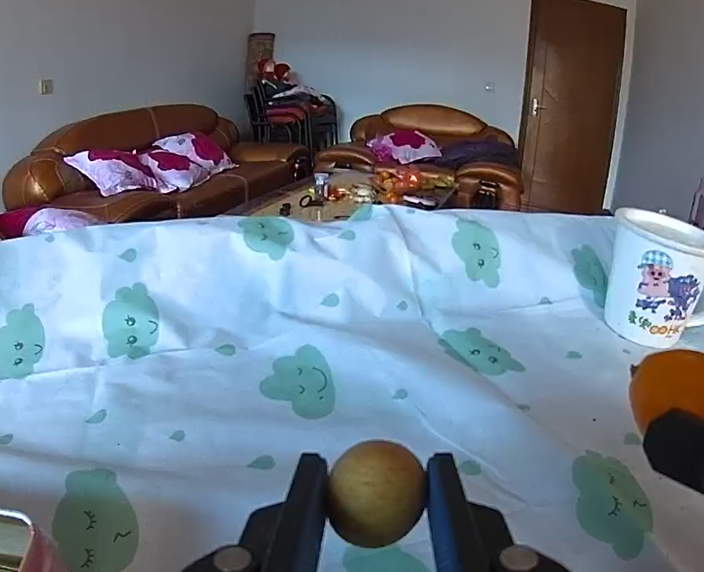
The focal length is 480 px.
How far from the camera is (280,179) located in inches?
127.55

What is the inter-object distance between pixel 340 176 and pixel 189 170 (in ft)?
2.894

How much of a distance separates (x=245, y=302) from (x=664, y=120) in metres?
3.679

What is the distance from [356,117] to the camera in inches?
171.62

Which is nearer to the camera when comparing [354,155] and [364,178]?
[364,178]

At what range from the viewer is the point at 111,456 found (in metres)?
0.212

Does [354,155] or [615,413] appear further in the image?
[354,155]

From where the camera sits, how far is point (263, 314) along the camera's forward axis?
0.348 meters

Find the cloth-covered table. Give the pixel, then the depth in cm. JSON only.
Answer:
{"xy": [202, 392], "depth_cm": 26.8}

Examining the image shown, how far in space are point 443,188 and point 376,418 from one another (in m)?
2.321

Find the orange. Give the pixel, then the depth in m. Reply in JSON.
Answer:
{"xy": [689, 388], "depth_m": 0.108}

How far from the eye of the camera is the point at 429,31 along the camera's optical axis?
3.910m

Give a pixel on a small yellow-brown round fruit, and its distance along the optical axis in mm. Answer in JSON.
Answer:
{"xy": [376, 492], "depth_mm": 101}

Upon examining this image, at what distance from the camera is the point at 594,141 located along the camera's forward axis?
384.9 centimetres

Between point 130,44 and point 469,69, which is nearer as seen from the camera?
point 130,44

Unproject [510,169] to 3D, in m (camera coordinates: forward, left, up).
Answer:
(3.363, -1.154, 0.888)

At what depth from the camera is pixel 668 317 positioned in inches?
12.78

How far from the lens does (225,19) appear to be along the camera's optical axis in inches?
150.25

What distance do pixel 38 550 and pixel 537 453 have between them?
22.2 centimetres

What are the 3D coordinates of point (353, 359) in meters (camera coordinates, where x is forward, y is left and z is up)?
(0.299, -0.001, -0.046)
